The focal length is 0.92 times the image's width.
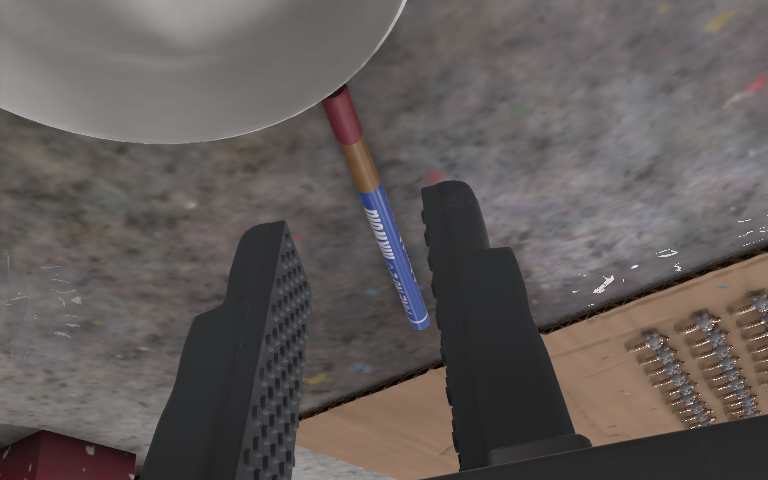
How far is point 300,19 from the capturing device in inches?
5.37

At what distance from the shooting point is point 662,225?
0.227 meters

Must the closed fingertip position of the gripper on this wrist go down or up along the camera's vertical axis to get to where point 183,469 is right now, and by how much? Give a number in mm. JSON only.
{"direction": "down", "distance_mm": 30}

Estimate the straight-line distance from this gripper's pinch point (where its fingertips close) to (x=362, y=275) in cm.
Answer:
7.7

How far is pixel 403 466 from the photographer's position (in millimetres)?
388

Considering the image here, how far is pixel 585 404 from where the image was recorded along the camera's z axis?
34.2cm

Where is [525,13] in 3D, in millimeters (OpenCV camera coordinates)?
(30, -49, 152)

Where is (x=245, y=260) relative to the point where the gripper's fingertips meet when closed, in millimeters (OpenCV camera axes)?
(-23, 4, -16)

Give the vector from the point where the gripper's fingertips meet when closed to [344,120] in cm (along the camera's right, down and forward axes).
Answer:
(-0.5, -2.8, 0.9)

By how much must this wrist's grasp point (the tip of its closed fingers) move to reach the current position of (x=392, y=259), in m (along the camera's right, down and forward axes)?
(0.007, 0.006, 0.058)

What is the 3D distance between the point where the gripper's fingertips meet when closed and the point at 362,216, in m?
0.051

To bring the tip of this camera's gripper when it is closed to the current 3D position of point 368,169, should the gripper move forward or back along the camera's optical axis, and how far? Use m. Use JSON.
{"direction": "forward", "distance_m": 0.025}

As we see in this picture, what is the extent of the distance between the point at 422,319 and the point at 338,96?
109 mm

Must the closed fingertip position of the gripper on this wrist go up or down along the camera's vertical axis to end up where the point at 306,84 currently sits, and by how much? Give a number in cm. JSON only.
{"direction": "up", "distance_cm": 3.0}

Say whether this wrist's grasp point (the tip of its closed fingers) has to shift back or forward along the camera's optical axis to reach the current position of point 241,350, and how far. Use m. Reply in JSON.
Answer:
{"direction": "back", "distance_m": 0.040}

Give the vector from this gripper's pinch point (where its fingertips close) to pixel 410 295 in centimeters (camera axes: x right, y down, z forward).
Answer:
(1.3, 1.8, 7.7)

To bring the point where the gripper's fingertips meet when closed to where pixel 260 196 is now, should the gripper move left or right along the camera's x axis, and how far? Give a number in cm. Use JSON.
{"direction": "left", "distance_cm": 2.9}

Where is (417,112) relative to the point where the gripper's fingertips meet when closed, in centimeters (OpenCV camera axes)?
(1.3, -3.1, 1.8)
